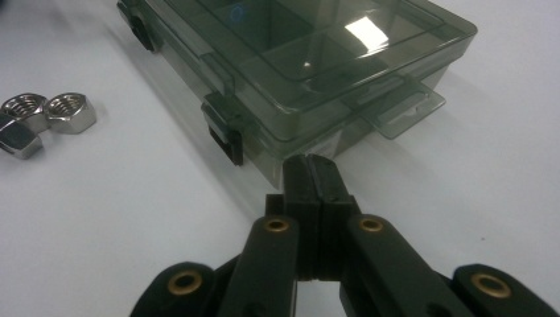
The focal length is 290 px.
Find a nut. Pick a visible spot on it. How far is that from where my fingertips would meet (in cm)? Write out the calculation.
Where the fingertips would meet: at (302, 180), depth ≈ 11.2 cm
Nut: at (69, 108), depth ≈ 15.5 cm
Forward = object depth − fingertip depth = 15.5 − 11.2 = 4.3 cm
Right of the fingertips ≈ -12.3 cm
Down from the fingertips ≈ -3.6 cm
Total distance = √(forward² + right² + down²) = √(4.3² + (-12.3)² + (-3.6)²) = 13.5 cm
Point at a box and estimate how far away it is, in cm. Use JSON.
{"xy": [296, 95], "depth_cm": 10.9}
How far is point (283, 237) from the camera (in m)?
0.067
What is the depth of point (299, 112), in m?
0.103
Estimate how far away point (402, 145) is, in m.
0.165
